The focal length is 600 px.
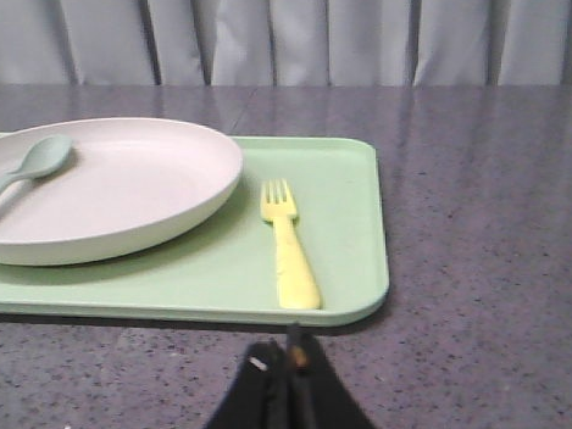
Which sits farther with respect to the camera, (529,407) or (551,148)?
(551,148)

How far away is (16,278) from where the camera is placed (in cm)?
35.2

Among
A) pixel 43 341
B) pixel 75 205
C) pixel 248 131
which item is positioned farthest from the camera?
pixel 248 131

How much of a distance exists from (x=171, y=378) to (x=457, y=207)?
9.73 inches

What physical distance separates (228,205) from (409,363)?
0.660ft

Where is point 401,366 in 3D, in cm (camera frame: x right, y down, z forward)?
(5.4, 7.1, 28.1)

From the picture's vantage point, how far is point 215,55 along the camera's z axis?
753 mm

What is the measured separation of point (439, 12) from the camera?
685 millimetres

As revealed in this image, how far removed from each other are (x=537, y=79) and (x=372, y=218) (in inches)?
16.37

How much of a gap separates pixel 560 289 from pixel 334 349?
0.137 meters

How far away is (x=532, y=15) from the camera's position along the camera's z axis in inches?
26.76

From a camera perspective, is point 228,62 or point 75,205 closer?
point 75,205

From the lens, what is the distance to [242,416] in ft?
0.277

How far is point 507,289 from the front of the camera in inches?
13.23

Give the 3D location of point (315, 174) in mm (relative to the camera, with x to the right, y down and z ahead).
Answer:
(24, -32, 488)

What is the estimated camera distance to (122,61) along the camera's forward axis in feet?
2.485

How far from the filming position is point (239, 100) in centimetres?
69.4

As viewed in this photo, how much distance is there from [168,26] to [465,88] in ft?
1.190

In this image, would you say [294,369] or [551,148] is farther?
[551,148]

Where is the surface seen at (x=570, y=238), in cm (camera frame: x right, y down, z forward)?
(18.0, 1.5, 38.7)

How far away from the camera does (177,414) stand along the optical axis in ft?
0.839

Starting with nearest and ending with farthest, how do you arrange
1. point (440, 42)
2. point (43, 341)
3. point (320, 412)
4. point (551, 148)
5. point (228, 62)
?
point (320, 412) < point (43, 341) < point (551, 148) < point (440, 42) < point (228, 62)

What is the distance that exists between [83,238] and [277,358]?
252mm
